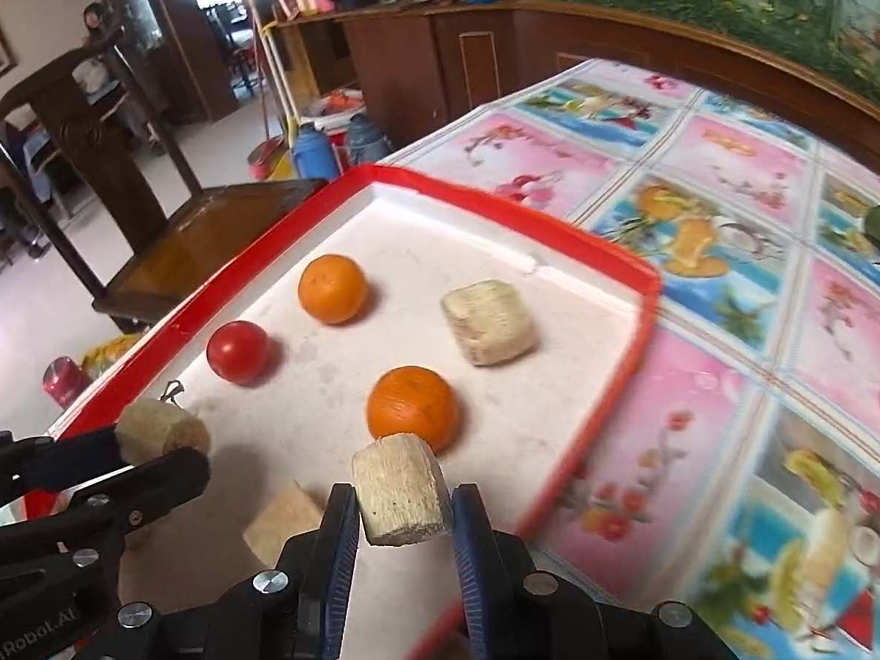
Query: Is the red fruit at [238, 348] the wrong answer to 'which is more to the left in this image, the red fruit at [238, 348] or the beige chunk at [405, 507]?'
Result: no
Query: If a robot cleared objects in order of distance from the camera, farthest first, would the beige chunk be cleared before the red fruit at [238, 348]?
Result: no
Query: If paint floods the photo upward from the bottom, does the beige chunk stay clear of it longer than the red fruit at [238, 348]?
Result: no
Query: If depth is the z coordinate along the optical axis, pointing away from the lens, is the depth of the beige chunk higher than that of the red fruit at [238, 348]?
Result: no
Query: If the image is revealed gradually from the bottom up, which of the beige chunk or the red fruit at [238, 348] appears last?
Result: the red fruit
Query: Always grabbing the leftmost remaining item in view, which of the red fruit at [238, 348] or the beige chunk gets picked second?
Result: the beige chunk
